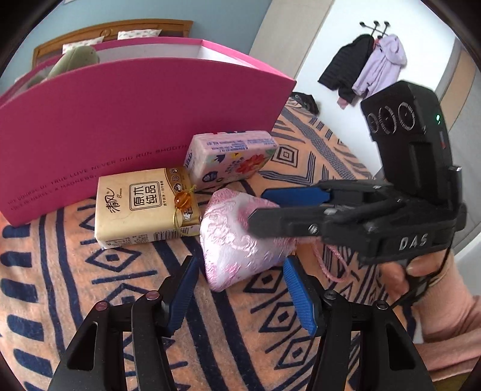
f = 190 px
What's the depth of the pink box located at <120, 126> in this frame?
0.093 m
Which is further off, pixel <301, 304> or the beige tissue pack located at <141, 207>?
the beige tissue pack located at <141, 207>
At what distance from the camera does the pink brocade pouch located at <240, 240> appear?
0.111 m
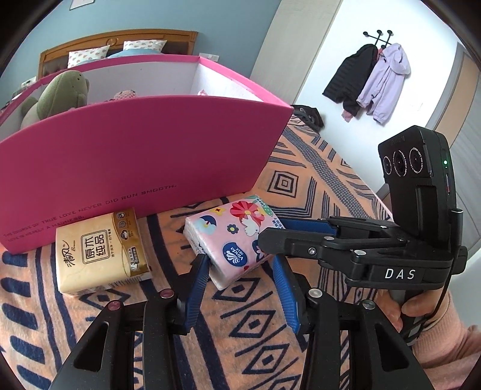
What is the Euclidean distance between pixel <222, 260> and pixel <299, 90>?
1.916 m
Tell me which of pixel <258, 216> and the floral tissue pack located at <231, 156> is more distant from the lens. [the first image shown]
the floral tissue pack located at <231, 156>
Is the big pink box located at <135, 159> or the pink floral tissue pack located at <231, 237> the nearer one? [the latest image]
the big pink box
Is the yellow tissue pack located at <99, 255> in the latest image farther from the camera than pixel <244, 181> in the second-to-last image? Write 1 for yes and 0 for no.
0
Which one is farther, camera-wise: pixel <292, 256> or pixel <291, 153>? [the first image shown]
pixel <291, 153>
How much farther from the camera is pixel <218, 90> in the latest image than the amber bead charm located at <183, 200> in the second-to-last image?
0.096 m
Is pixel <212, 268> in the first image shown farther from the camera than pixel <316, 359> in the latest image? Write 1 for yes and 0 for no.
1
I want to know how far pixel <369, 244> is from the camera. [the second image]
0.093 m
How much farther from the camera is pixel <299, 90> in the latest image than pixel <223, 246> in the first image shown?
1.361 m
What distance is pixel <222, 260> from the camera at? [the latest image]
0.115 m
